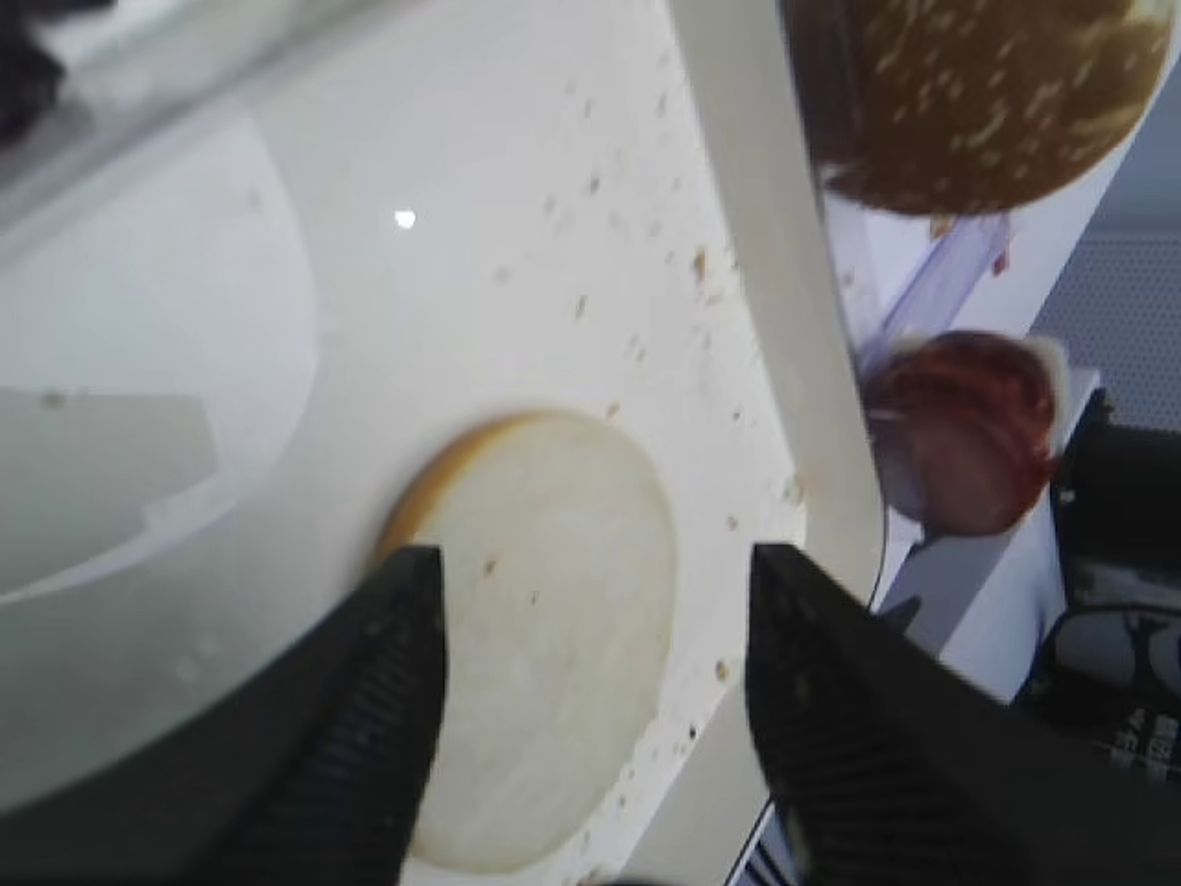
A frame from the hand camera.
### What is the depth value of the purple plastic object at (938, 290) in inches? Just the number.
14.2

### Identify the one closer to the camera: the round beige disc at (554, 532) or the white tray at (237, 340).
white tray

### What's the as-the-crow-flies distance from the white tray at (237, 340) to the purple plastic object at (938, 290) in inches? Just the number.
11.5

